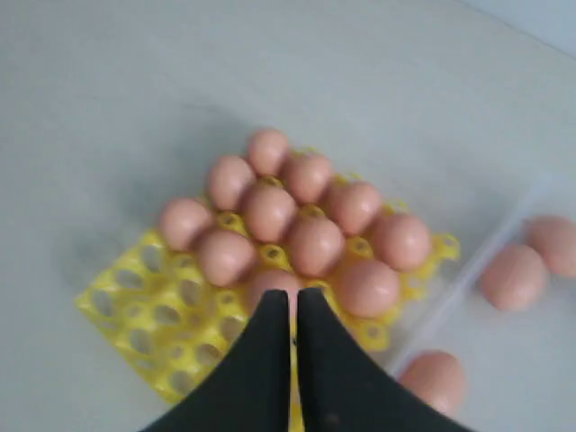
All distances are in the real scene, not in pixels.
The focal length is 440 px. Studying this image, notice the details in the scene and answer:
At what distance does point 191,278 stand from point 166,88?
26.9 centimetres

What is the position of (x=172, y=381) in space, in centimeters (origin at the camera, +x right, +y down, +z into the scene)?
(-8.0, 12.8, 31.3)

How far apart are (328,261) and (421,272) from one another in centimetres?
7.2

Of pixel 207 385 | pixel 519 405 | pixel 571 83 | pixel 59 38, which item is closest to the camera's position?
pixel 207 385

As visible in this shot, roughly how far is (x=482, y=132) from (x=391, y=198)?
128 mm

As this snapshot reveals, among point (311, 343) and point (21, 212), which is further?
point (21, 212)

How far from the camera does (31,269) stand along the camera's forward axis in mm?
402

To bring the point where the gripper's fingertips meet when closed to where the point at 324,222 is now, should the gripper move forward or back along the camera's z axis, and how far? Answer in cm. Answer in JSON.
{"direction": "forward", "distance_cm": 20.7}

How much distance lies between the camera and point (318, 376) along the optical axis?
0.077 metres

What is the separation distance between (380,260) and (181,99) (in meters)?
0.303

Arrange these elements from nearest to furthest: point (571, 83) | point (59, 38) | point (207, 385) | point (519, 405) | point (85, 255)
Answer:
point (207, 385) → point (519, 405) → point (85, 255) → point (571, 83) → point (59, 38)

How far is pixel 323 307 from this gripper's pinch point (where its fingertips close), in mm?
20

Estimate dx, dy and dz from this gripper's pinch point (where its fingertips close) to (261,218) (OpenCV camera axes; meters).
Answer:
(-0.021, -0.019, 0.216)

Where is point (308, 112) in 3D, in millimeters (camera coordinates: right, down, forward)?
(24, -95, 487)

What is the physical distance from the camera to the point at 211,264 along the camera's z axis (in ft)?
1.057

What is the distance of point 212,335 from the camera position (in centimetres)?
32.1

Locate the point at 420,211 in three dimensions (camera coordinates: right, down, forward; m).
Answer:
(0.125, 0.012, 0.414)

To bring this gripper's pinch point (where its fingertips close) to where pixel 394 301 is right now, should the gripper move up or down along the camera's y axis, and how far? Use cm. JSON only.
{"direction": "down", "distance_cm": 4.0}

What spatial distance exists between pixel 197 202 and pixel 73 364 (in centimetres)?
16.4

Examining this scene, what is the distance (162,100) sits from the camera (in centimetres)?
50.9

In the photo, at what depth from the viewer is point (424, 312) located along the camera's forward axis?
363 mm

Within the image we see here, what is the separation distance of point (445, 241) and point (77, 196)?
0.345 meters

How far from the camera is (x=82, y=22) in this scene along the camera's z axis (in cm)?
59.7

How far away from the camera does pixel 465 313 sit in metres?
0.361

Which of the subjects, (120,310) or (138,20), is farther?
(138,20)

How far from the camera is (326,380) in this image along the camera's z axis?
75 millimetres
